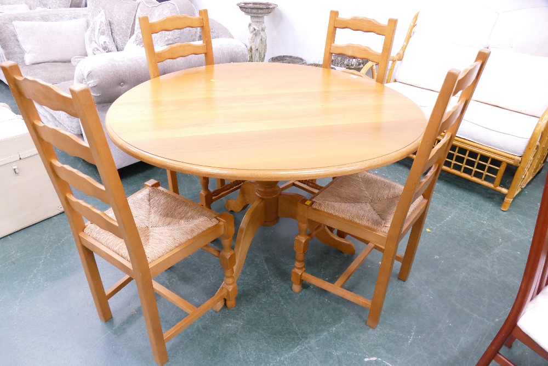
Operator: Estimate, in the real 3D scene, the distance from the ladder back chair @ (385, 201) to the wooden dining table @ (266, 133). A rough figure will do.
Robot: approximately 0.6 m
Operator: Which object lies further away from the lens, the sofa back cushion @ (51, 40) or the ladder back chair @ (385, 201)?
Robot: the sofa back cushion
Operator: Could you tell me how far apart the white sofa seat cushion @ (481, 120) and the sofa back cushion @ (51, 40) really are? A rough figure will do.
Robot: approximately 2.9 m
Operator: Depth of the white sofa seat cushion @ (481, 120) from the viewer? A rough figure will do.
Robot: approximately 2.5 m
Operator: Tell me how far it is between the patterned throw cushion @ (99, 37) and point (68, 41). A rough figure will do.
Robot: approximately 0.3 m
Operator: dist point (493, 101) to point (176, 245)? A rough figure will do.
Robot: approximately 2.1 m
